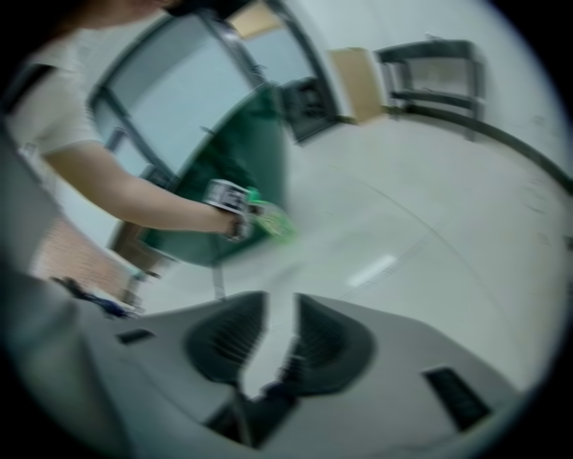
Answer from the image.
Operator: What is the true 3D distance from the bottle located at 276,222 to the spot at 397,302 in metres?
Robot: Straight line: 0.504 m.
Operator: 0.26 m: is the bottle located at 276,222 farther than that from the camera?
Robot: yes
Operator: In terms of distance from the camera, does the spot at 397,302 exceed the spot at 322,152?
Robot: no
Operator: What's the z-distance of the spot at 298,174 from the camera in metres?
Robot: It's about 1.176 m away.
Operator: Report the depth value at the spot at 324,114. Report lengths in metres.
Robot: 1.552 m.
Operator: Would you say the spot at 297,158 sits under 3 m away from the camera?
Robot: yes
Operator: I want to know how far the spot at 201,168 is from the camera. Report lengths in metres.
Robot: Estimated at 0.400 m.
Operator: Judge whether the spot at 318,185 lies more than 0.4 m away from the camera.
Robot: yes
